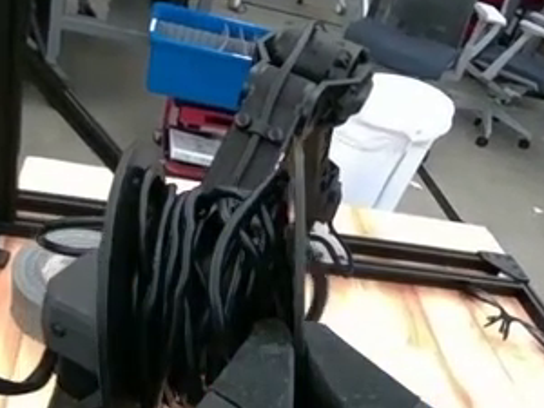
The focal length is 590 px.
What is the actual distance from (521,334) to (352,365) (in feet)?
2.624

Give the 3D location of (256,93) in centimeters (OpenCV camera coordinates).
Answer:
(-1.1, -7.3, 39.8)

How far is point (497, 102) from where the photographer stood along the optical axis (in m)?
3.968

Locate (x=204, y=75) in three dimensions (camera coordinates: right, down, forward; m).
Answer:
(-0.245, -0.453, 2.105)

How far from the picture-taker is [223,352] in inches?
4.50

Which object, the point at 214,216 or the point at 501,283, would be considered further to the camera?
the point at 501,283

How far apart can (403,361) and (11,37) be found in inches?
21.56

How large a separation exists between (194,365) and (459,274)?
796 millimetres

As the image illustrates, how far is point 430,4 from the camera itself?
302.7cm

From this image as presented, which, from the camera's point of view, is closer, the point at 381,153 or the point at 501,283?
the point at 501,283

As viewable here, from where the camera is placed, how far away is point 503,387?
0.703m

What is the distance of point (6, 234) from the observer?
2.204ft

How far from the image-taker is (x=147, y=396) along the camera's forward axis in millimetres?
120

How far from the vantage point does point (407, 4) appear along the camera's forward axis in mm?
3054

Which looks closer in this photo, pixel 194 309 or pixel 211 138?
pixel 194 309

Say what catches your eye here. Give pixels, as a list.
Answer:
- cords [200, 278]

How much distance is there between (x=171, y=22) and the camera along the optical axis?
87.08 inches

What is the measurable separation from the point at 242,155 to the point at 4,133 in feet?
1.131
